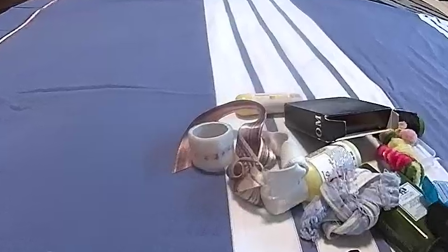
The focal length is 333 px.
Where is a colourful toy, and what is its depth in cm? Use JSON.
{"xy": [398, 151], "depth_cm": 23.3}
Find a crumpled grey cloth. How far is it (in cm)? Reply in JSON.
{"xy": [350, 207], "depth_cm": 18.8}
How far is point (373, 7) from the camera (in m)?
0.721
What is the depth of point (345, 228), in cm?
18.8
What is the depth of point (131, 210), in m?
0.221
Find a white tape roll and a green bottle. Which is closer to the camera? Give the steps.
White tape roll: pixel (212, 140), depth ≈ 23.7 cm
Green bottle: pixel (406, 229), depth ≈ 17.8 cm
Compare the depths: 17.8 < 23.7
Answer: green bottle
